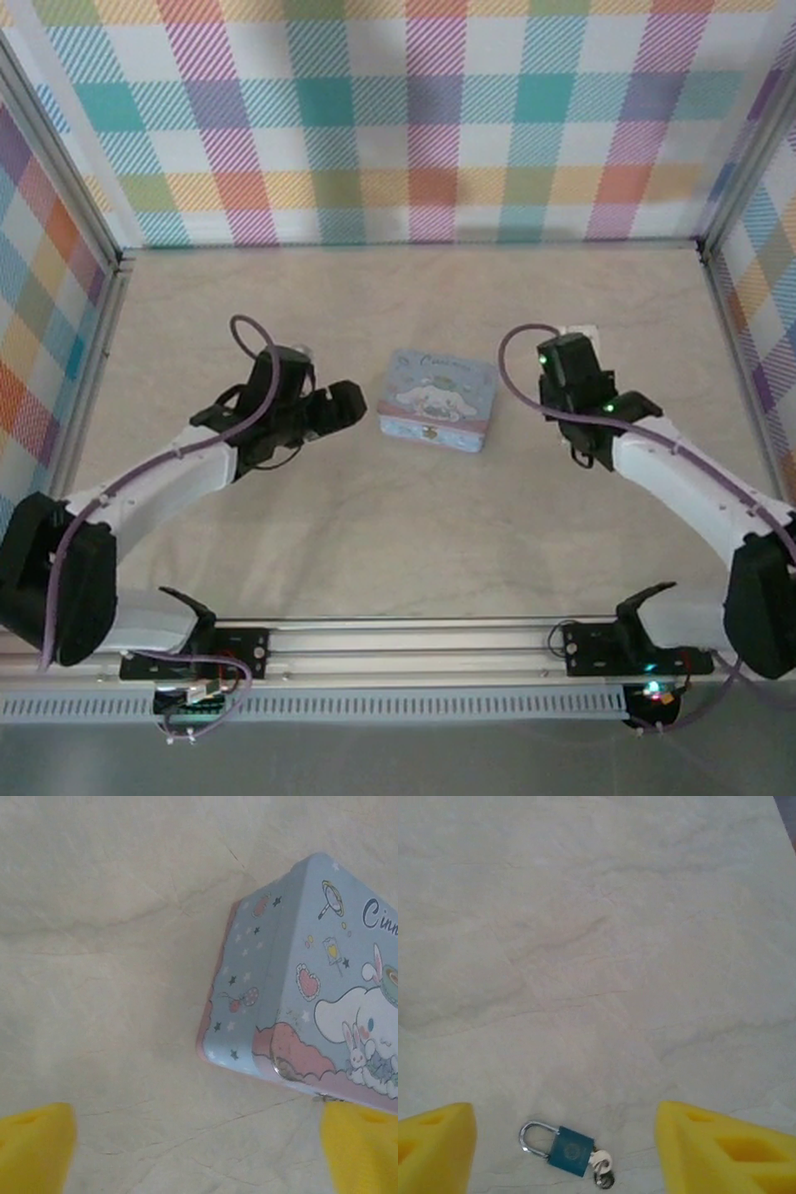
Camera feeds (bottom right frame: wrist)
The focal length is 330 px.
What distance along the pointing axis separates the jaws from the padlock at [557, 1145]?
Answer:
About 7.8 centimetres, forward only.
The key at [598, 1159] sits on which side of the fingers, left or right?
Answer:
The key at [598, 1159]? right.
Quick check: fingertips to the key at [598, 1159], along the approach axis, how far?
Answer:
The key at [598, 1159]: 8.0 centimetres.
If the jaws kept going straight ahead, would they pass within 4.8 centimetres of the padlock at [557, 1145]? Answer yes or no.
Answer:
No
